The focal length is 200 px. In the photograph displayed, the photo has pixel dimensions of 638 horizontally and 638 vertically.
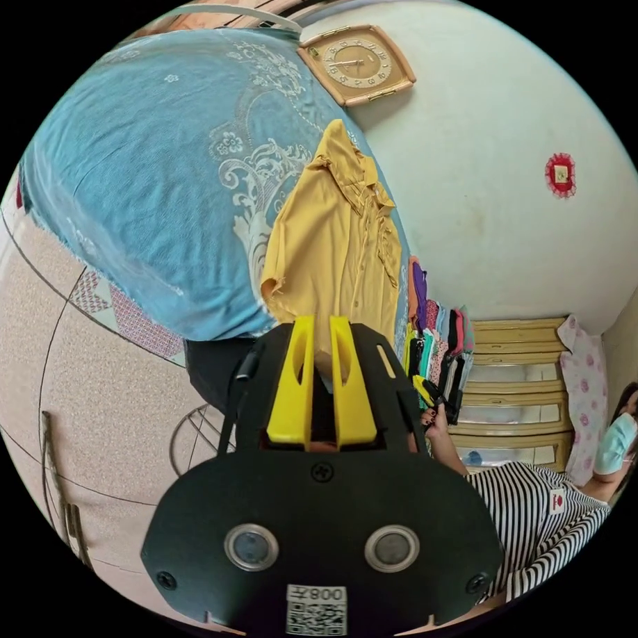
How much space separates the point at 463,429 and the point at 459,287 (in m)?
1.38

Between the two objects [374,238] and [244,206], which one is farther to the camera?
[374,238]

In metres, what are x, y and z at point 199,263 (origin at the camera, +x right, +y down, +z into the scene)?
(-0.146, -0.069, 0.205)

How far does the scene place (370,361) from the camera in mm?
89

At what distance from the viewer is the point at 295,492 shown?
4.0 centimetres

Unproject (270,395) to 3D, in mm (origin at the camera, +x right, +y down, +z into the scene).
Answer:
(-19, 30, 73)

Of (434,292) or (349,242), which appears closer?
(349,242)

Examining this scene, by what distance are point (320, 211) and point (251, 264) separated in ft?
0.77

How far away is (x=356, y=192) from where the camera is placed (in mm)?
589

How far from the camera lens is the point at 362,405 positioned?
0.229 ft

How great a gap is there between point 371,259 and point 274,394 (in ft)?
2.19

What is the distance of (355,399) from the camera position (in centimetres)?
7.2

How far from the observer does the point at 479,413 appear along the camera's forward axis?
1369 millimetres

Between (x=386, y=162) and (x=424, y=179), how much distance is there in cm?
23.6

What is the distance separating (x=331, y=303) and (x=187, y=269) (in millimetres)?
297

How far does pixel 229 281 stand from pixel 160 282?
0.09m

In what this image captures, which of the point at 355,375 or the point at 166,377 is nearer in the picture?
the point at 355,375

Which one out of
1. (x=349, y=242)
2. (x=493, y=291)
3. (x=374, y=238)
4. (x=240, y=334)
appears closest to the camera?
(x=240, y=334)

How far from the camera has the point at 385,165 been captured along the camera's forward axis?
2.812 ft

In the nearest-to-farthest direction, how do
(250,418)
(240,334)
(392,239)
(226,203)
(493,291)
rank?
(250,418) < (226,203) < (240,334) < (392,239) < (493,291)

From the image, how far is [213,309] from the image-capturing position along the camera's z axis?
0.24 metres

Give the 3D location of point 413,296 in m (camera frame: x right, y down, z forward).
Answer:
(0.592, -0.145, 1.136)

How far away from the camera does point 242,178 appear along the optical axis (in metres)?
0.24
